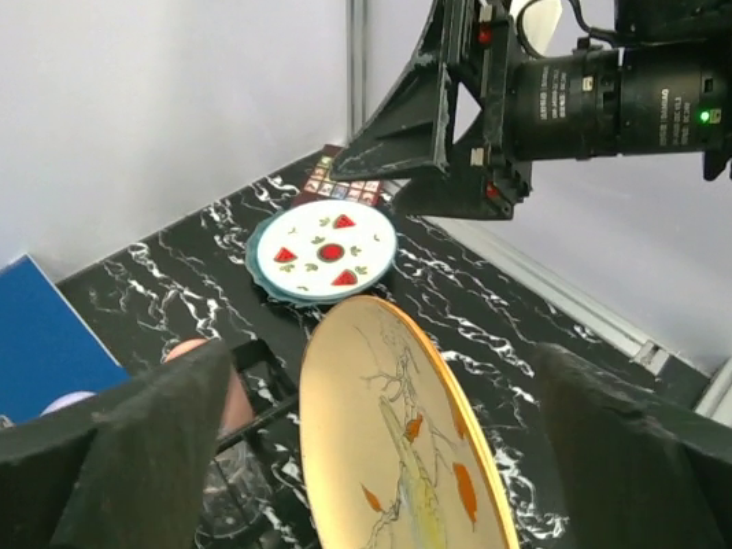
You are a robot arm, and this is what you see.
Operator: Compare the point at (x=717, y=439) with the watermelon-print plate near (x=324, y=244): which one is closer to the camera? Answer in a sentence.
Robot: I'd say the point at (x=717, y=439).
Operator: Please compute the straight-line distance between the peach plate near (x=409, y=486) and the teal plate near (x=252, y=255). Use inches. Answer in a sentence.
Robot: It comes to 22.4 inches.
Operator: From the viewpoint of this shot, is the peach plate near (x=409, y=486) under 20 inches away?
Robot: Yes.
Operator: Checking: how far is the watermelon-print plate near (x=324, y=244) from the point at (x=717, y=439)? Use inches. Tell me briefly.
Robot: Straight line: 29.1 inches.
Operator: Report the point-to-point distance between the point at (x=686, y=21) and the point at (x=728, y=494). Use inches. Tell me briefly.
Robot: Straight line: 9.3 inches.
